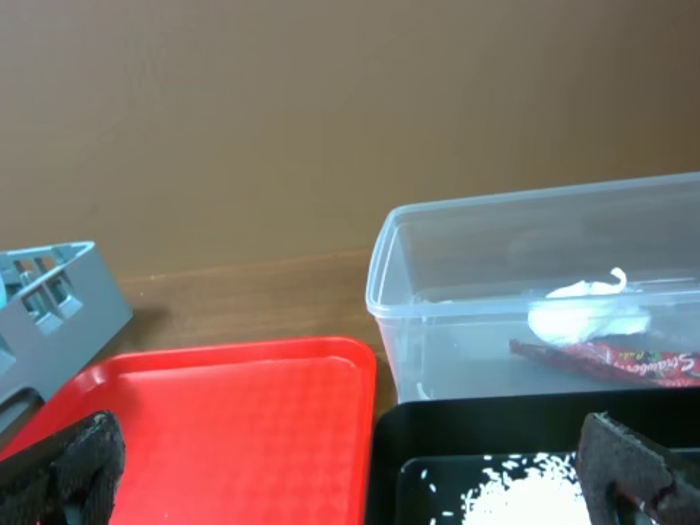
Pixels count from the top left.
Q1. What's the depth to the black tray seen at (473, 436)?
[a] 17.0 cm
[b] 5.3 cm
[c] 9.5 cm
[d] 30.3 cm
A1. d

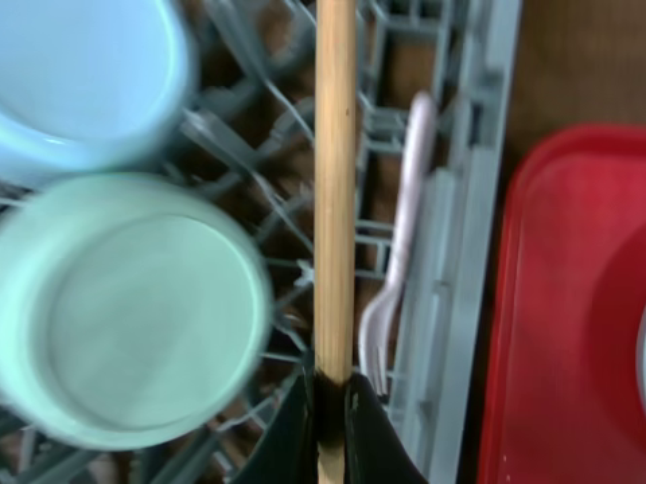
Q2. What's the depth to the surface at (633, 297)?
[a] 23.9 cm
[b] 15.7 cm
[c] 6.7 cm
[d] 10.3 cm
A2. a

